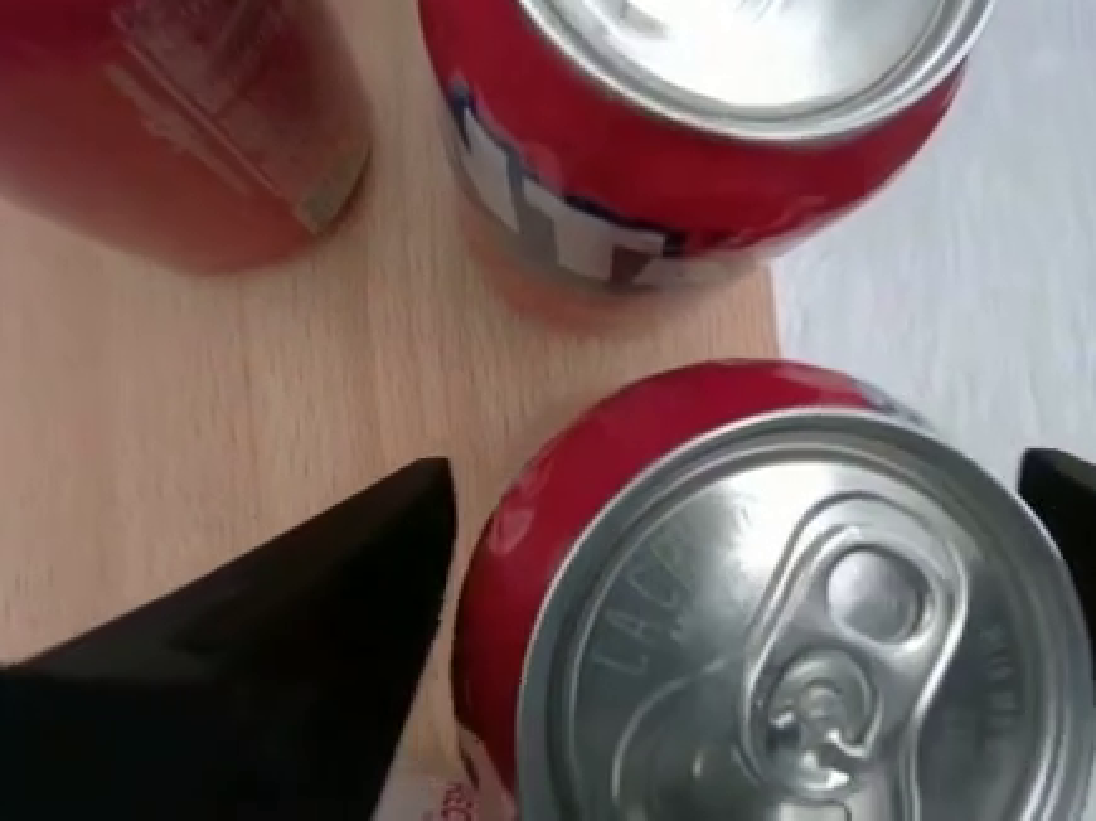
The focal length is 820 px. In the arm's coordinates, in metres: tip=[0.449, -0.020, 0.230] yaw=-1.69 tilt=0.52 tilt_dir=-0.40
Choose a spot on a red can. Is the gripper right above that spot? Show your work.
Red can: pixel (799, 633)
Spot straight below the gripper: (735, 507)
Offset right in the picture ≈ -0.004 m
Offset up in the picture ≈ -0.009 m
Picture right, in the arm's axes = (cos(yaw), sin(yaw)) = (cos(-1.69), sin(-1.69)) = (-0.119, -0.993)
Picture up, in the arm's axes = (-sin(yaw), cos(yaw)) = (0.993, -0.119)
Move = offset right × picture right + offset up × picture up = -0.004 × (-0.119, -0.993) + (-0.009) × (0.993, -0.119) = (-0.008, 0.005) m
Goal = tip + move = (0.449, -0.020) + (-0.008, 0.005) = (0.441, -0.015) m
Length of the move = √((-0.008)² + 0.005²) = 0.009 m
Lined up (within 0.02 m)? 0.009 < 0.02, so yes
